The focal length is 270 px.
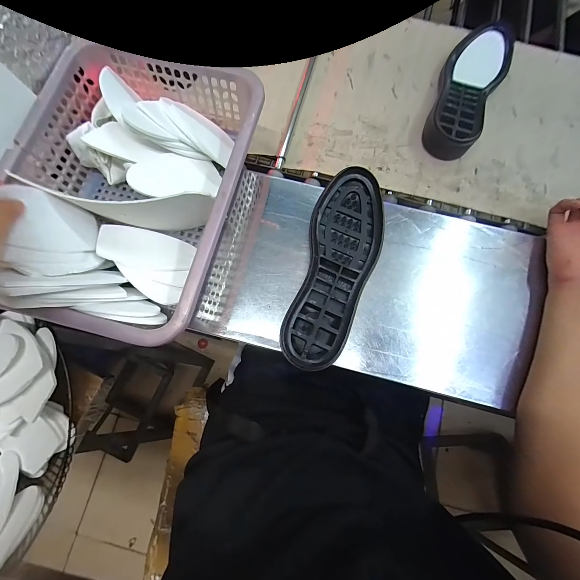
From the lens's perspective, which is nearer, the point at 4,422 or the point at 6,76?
the point at 6,76

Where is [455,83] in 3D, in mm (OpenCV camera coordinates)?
(261, -326, 420)

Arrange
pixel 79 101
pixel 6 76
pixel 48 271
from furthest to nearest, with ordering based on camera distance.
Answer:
1. pixel 79 101
2. pixel 6 76
3. pixel 48 271

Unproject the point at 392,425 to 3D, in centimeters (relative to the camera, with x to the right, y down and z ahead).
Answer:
(14.3, 19.0, 37.3)

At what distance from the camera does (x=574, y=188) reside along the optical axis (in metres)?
0.389

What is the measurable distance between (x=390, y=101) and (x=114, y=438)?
0.994 meters

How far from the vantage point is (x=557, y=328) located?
298 millimetres

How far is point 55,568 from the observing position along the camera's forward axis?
888 mm

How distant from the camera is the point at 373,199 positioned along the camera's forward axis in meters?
0.338

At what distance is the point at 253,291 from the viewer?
0.336 meters

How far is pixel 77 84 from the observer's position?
319 millimetres

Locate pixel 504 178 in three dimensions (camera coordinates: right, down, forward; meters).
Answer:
(0.320, -0.166, 0.397)

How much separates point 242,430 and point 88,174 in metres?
0.390

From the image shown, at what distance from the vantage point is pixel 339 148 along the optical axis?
410mm

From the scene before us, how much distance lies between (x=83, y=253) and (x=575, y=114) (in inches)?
27.94

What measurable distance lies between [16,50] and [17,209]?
186 mm

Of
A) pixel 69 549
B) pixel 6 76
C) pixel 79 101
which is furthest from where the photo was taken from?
pixel 69 549

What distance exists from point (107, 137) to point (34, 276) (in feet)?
0.615

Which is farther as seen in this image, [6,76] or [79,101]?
[79,101]

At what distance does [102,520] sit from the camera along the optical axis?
967mm

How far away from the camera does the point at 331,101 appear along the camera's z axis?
428mm

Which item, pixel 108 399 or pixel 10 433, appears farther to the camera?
pixel 108 399

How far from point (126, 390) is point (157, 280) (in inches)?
38.52
